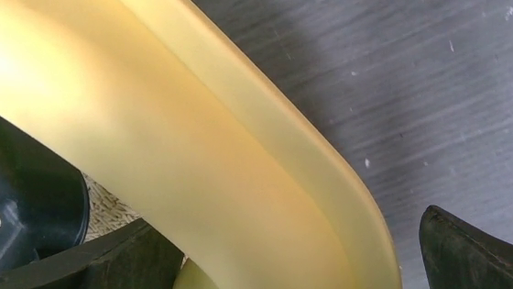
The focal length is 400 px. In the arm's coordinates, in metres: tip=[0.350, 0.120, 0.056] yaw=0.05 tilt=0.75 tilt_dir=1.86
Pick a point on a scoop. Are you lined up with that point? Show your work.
Scoop: pixel (8, 196)
Spot straight below the gripper: (302, 212)
Error right in the picture ≈ -0.093 m
Error up in the picture ≈ 0.010 m
Picture right, in the arm's axes = (cos(yaw), sin(yaw)) = (cos(0.05), sin(0.05)) = (0.999, 0.050)
Picture up, in the arm's axes = (-sin(yaw), cos(yaw)) = (-0.050, 0.999)
Move = error right × picture right + error up × picture up = -0.093 × (0.999, 0.050) + 0.010 × (-0.050, 0.999) = (-0.093, 0.005) m
Goal = tip + move = (0.350, 0.120) + (-0.093, 0.005) = (0.257, 0.125) m
Distance to move = √((-0.093)² + 0.005²) = 0.093 m
Lined up (within 0.02 m)? 0.093 ≥ 0.02, so no
